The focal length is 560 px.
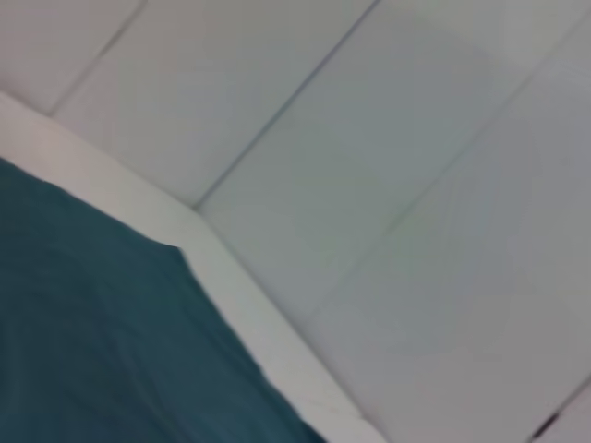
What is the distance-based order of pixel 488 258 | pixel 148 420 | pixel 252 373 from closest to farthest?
pixel 148 420
pixel 252 373
pixel 488 258

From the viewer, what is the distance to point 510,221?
2.895 ft

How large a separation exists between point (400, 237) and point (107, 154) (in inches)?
21.49

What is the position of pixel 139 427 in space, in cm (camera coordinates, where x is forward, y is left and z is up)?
(38.7, 10.2, -13.8)

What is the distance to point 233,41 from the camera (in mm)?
1053

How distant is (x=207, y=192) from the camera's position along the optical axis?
123.0cm

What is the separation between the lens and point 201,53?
1030mm

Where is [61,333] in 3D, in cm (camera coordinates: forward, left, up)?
(41.2, 16.5, -7.9)

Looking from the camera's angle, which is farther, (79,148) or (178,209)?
(178,209)

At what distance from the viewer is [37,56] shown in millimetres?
869

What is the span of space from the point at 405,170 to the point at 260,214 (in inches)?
12.18

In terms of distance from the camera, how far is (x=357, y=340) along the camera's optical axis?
94.8 centimetres

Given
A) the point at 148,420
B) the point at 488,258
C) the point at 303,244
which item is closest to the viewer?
the point at 148,420

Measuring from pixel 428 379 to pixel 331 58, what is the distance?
681mm

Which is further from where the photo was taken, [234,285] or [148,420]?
[234,285]

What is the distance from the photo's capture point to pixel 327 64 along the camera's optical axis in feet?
3.90

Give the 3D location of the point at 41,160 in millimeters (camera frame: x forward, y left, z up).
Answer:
(720, 314, 83)

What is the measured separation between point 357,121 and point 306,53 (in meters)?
0.19

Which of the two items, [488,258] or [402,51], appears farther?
[402,51]

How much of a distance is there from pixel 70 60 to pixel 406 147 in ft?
1.93

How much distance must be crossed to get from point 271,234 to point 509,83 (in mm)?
510

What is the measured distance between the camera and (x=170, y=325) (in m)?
0.58

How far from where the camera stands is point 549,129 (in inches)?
35.60
